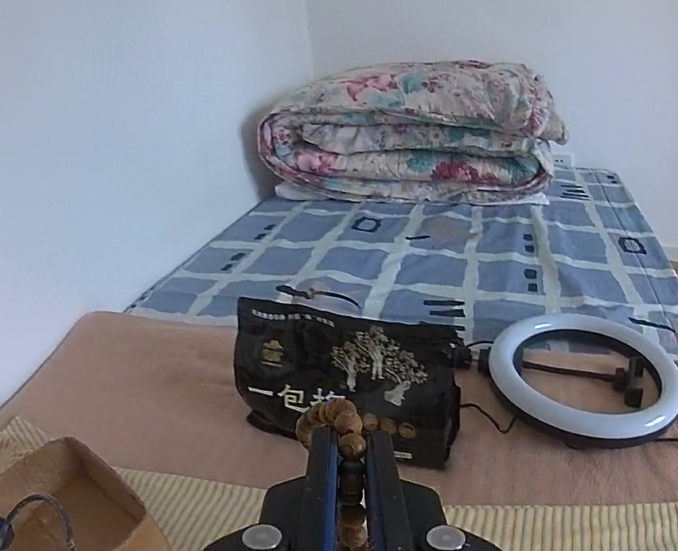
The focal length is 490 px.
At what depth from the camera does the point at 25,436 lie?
51.5 centimetres

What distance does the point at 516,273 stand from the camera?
2.733 ft

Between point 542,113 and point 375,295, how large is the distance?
595 millimetres

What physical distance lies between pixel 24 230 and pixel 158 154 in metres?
0.358

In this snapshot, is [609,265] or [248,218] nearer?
[609,265]

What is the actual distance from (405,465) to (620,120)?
1393 mm

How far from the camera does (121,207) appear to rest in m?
0.841

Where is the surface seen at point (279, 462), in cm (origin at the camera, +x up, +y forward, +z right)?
(-19.4, 48.3, -6.2)

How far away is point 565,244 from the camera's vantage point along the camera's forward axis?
91.8cm

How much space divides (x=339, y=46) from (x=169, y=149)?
83.2 centimetres

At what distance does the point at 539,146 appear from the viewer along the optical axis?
3.413 ft

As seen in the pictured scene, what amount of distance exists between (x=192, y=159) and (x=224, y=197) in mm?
156

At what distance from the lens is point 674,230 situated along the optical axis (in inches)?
55.87

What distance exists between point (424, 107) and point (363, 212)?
0.287 m

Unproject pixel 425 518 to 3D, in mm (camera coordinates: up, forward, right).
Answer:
(-45, 83, 16)

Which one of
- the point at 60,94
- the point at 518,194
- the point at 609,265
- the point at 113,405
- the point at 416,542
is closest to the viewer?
the point at 416,542

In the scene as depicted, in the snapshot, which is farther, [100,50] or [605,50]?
[605,50]

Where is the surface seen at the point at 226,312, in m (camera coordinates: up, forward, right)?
(-0.060, 0.791, -0.185)

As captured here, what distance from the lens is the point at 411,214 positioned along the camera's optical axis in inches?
44.26

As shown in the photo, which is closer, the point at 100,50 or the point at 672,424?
the point at 672,424

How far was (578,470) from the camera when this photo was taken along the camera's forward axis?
1.383ft

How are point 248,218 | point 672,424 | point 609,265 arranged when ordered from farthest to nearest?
1. point 248,218
2. point 609,265
3. point 672,424

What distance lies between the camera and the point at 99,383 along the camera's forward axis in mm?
623
